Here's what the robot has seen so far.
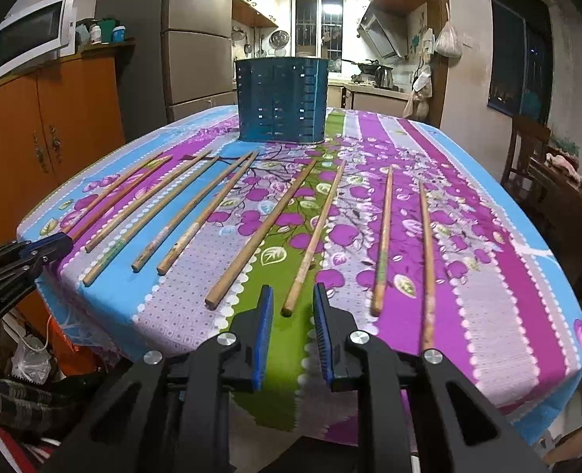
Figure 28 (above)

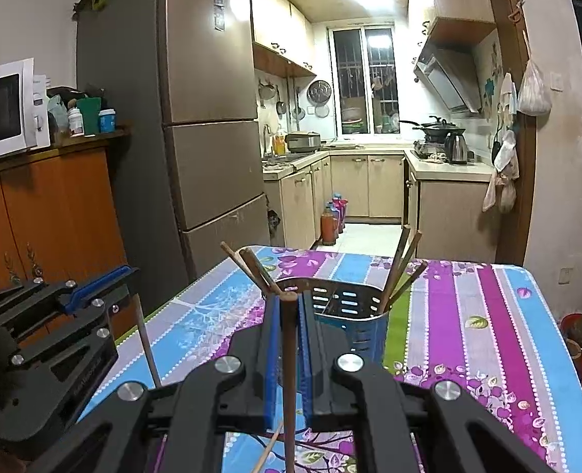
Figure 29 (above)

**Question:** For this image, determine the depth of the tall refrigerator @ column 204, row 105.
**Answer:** 101.1 centimeters

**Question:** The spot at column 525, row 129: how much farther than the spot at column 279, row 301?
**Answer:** 97.3 centimeters

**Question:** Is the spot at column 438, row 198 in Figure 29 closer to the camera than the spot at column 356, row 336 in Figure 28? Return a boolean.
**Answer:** False

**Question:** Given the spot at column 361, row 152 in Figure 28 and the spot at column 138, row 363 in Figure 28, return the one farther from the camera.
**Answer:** The spot at column 361, row 152 in Figure 28

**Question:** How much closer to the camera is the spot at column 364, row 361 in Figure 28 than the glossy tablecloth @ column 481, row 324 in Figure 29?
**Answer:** 39.6 centimeters

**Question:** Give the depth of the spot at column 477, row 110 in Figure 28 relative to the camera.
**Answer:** 108.5 centimeters

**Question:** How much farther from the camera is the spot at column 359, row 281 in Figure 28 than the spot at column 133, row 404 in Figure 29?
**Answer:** 8.8 centimeters

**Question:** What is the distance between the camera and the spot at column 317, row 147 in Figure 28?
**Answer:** 35.3 centimeters

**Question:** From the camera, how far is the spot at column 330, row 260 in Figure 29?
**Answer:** 77.3 centimeters

